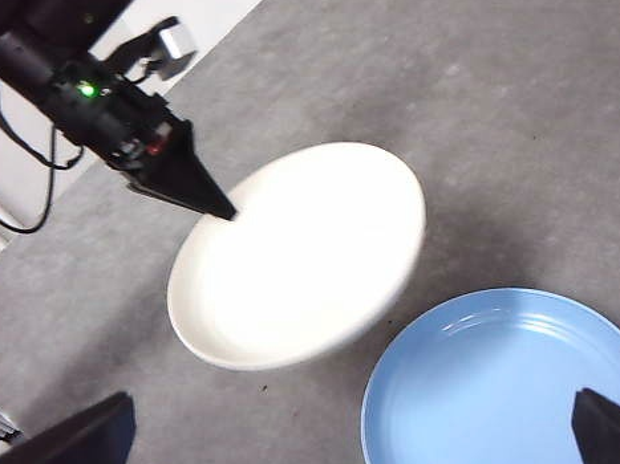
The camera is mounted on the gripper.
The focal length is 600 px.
The displacement from the fingertips to the blue plate @ x=511, y=424 in the end-effector frame is 11 cm right, 18 cm down and 24 cm forward.
To be level with the cream-white plate @ x=304, y=255, the gripper must still advance 31 cm.
Relative to my fingers, the cream-white plate @ x=304, y=255 is on my left.
